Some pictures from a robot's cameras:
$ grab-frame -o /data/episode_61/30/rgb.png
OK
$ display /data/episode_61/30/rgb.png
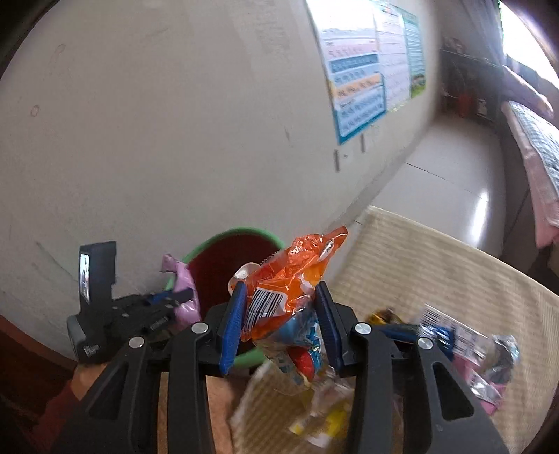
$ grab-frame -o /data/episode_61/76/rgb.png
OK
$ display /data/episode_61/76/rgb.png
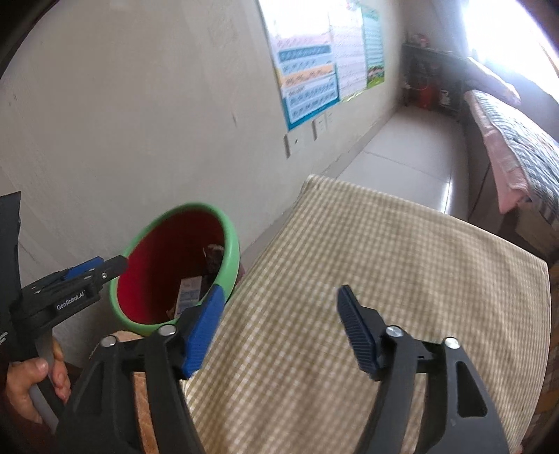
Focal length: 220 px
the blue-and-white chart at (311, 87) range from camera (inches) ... 25.2
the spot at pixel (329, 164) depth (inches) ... 38.3
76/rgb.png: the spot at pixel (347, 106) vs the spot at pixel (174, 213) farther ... spot at pixel (347, 106)
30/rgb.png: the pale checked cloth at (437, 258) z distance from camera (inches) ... 10.7
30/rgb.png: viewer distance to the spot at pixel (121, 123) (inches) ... 9.6
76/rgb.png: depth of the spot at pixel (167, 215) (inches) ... 14.6
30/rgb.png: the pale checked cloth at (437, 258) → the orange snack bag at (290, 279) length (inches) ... 11.3
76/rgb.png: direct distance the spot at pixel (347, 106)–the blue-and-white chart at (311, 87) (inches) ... 13.5
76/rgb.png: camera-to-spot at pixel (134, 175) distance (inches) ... 14.1
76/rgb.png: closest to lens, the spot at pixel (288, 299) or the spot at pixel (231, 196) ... spot at pixel (288, 299)
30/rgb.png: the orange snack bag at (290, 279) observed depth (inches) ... 4.6
